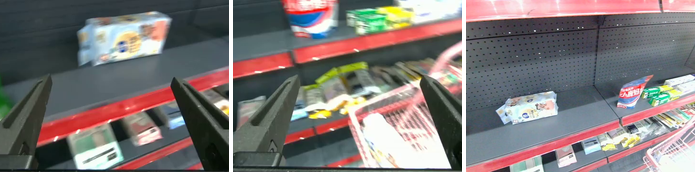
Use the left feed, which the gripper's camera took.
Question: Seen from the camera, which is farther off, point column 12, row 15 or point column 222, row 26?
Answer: Point column 222, row 26.

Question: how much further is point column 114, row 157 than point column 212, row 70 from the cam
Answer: Around 0.223 metres.

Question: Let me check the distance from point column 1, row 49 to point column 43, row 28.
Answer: Around 0.152 metres.

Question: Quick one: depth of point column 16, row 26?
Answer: Around 0.468 metres.

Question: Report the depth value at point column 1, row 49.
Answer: Around 0.485 metres.

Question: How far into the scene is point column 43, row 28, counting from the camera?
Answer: Around 0.503 metres.

